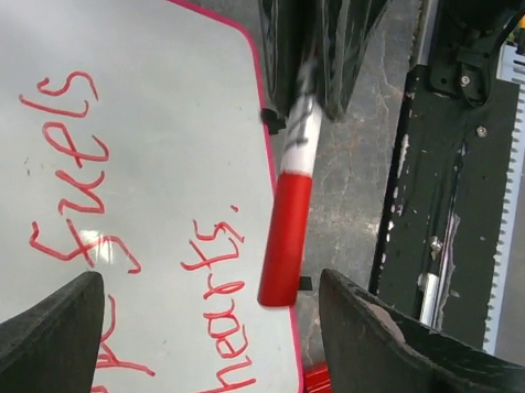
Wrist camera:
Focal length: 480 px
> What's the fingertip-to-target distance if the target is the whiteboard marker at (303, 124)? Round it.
The whiteboard marker at (303, 124) is 6 centimetres away.
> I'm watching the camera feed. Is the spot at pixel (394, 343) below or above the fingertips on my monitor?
In the camera image, the spot at pixel (394, 343) is below the fingertips.
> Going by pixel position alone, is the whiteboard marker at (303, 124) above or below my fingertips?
The whiteboard marker at (303, 124) appears above the fingertips in the frame.
